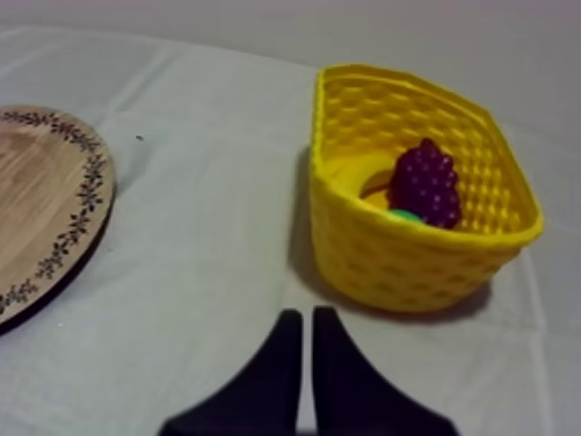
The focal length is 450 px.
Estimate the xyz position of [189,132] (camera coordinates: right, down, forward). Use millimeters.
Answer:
(-106, -89, 460)

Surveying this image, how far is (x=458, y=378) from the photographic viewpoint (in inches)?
11.84

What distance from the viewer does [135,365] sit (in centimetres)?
27.3

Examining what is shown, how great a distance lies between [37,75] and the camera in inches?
19.81

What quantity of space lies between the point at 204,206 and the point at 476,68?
0.446 meters

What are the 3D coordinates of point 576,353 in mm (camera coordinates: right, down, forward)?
(253, 122, 330)

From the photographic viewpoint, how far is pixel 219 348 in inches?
11.58

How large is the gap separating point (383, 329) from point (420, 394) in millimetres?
58

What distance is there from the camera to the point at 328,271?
32.9 cm

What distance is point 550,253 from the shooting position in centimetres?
41.8

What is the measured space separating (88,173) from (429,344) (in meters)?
0.322

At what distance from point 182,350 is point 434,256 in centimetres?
17.6

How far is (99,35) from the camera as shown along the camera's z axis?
60.2cm

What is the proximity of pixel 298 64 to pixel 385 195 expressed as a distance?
0.283 meters

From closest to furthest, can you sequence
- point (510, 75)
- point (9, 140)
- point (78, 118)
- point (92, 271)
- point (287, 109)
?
1. point (92, 271)
2. point (9, 140)
3. point (78, 118)
4. point (287, 109)
5. point (510, 75)

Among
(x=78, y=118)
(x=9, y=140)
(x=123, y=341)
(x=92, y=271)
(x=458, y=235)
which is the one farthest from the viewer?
(x=78, y=118)

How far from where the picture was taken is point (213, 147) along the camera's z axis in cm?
44.7

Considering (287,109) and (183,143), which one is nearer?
(183,143)

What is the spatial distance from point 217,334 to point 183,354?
2.8 cm

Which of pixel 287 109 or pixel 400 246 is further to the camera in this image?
pixel 287 109

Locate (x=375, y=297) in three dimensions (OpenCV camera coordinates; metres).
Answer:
(0.060, 0.057, 0.317)

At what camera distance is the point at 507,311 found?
354 millimetres

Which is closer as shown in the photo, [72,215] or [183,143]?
[72,215]
